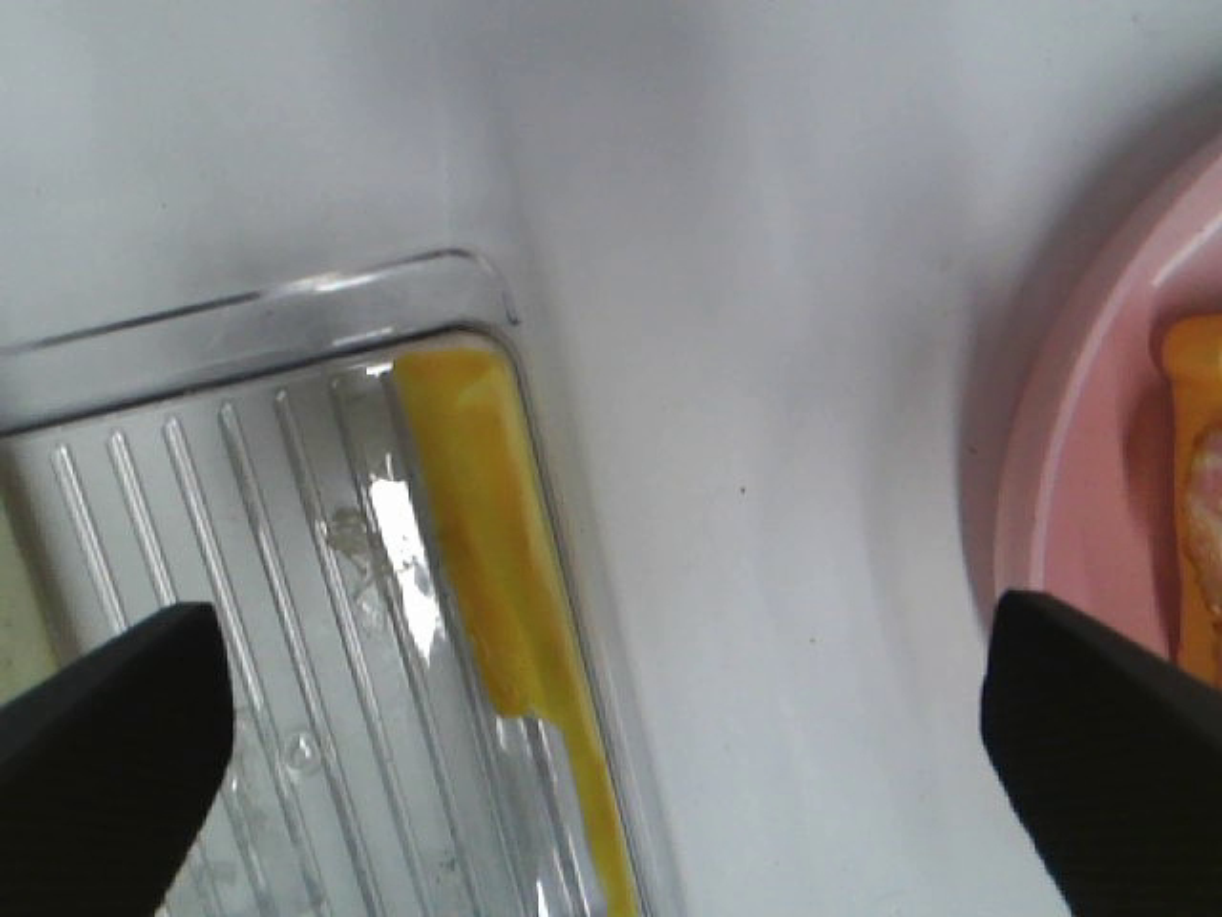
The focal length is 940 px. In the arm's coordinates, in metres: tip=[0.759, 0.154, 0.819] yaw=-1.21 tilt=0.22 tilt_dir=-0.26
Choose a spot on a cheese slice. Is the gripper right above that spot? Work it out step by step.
Cheese slice: at (506, 575)
Going straight down, the gripper lands at: (548, 487)
Offset right in the picture ≈ -0.010 m
Offset up in the picture ≈ -0.017 m
Picture right, in the arm's axes = (cos(yaw), sin(yaw)) = (cos(-1.21), sin(-1.21)) = (0.353, -0.936)
Picture up, in the arm's axes = (-sin(yaw), cos(yaw)) = (0.936, 0.353)
Move = offset right · picture right + offset up · picture up = -0.010 · (0.353, -0.936) + (-0.017) · (0.936, 0.353) = (-0.019, 0.003) m
Goal = tip + move = (0.759, 0.154) + (-0.019, 0.003) = (0.740, 0.157) m
Length of the move = √((-0.019)² + 0.003²) = 0.019 m
Lined up (within 0.02 m)? 0.019 < 0.02, so yes
